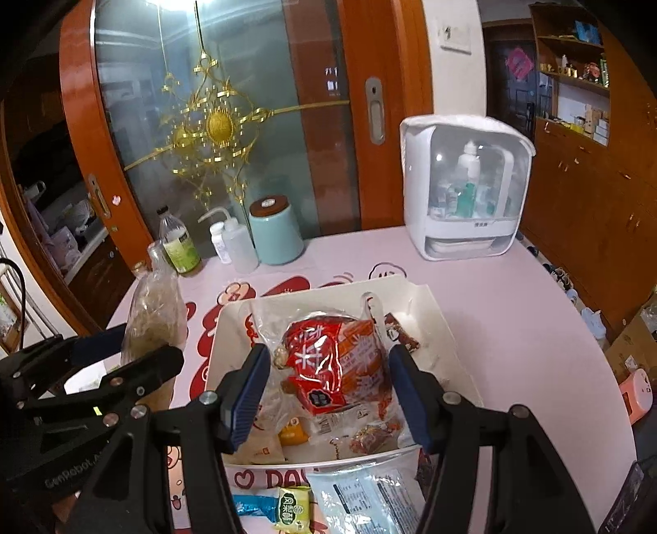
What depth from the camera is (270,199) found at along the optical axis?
52.6 centimetres

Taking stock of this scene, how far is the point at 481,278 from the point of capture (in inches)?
18.07

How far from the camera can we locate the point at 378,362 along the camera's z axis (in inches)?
4.20

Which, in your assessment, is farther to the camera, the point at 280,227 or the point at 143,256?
the point at 143,256

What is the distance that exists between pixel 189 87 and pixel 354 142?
1.364 ft

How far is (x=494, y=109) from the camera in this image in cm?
191.3

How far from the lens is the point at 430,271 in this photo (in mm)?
493

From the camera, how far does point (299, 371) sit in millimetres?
103

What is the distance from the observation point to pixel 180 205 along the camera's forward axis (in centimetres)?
56.9

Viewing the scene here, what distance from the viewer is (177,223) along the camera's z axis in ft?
1.690

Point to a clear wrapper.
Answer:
(336,361)

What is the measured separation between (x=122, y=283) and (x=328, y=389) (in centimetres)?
174.4

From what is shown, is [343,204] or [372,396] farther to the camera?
[343,204]

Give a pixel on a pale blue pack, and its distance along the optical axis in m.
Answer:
(370,497), 0.185 m

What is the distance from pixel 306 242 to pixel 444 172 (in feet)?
1.216

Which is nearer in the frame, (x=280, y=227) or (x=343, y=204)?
(x=280, y=227)

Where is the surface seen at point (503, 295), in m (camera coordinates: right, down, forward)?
(0.348, 0.026, 0.415)

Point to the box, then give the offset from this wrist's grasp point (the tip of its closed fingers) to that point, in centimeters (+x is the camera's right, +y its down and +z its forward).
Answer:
(435, 311), offset (14.4, 0.3, 19.3)

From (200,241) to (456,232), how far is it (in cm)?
64.7

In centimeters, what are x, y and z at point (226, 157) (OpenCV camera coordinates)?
(-24.1, -29.3, 50.0)
